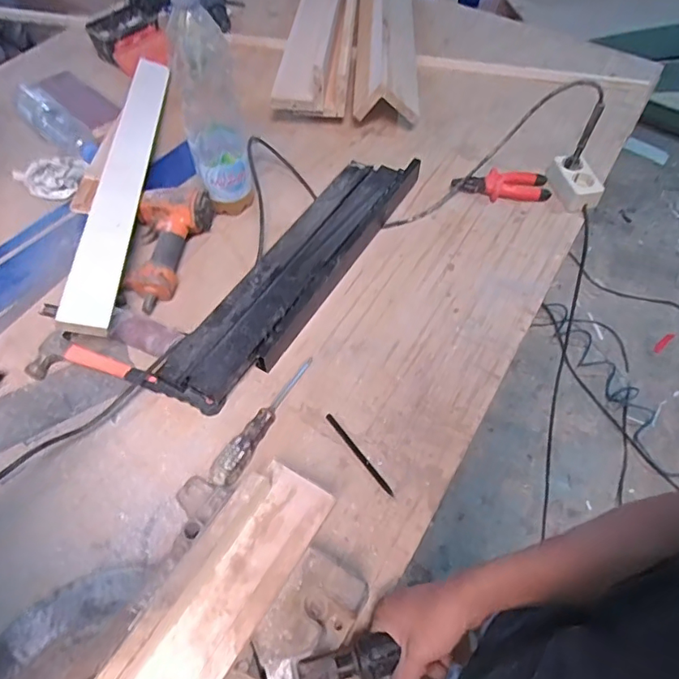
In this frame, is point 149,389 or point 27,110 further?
point 27,110

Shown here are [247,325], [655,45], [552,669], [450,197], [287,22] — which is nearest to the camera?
[552,669]

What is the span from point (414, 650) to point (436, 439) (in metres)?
0.261

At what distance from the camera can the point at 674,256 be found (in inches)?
73.83

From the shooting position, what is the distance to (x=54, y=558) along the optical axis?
56.9 cm

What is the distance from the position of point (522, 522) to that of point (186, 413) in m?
1.047

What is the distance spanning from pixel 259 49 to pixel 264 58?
21 mm

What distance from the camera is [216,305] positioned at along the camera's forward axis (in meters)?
0.788

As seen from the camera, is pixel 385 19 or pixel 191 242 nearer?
pixel 191 242

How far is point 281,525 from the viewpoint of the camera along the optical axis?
514mm

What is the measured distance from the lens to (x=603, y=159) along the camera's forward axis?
94.4 cm

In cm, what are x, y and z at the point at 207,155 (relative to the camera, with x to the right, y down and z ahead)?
(-20.1, -27.9, 79.9)

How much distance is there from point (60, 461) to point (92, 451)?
0.126 feet

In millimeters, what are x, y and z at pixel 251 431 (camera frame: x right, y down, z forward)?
(-111, 118, 641)

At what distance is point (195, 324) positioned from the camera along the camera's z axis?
768mm

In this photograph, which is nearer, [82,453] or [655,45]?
[82,453]

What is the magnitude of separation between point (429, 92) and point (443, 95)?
0.135 ft

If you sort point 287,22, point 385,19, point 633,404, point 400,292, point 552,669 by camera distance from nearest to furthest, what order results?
point 552,669 → point 400,292 → point 385,19 → point 287,22 → point 633,404

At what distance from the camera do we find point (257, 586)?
0.480 m

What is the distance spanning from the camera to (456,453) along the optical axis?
0.650 m

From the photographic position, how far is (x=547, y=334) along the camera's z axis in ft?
5.597

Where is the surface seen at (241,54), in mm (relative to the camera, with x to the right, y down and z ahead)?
(-201, -584, 1089)

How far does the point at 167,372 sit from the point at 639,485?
1.382 meters
